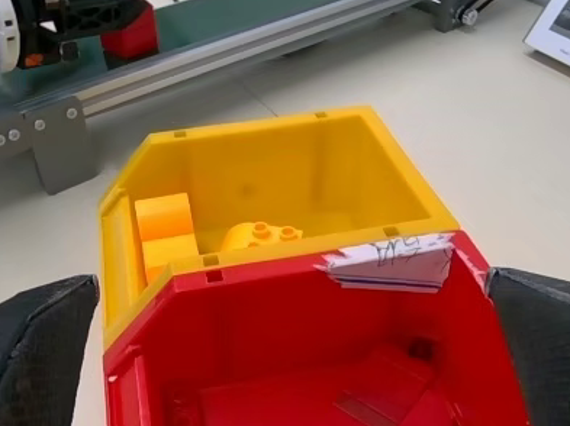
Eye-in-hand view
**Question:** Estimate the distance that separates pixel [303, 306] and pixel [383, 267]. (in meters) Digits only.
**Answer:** 0.039

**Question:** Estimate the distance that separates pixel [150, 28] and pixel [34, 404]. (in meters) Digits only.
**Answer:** 0.393

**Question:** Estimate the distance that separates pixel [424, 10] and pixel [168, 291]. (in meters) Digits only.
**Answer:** 0.542

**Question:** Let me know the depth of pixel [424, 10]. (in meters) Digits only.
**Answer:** 0.662

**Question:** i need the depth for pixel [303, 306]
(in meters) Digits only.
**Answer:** 0.257

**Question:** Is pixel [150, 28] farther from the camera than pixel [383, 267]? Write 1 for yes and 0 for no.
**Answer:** 1

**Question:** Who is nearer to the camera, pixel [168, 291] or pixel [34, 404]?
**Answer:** pixel [34, 404]

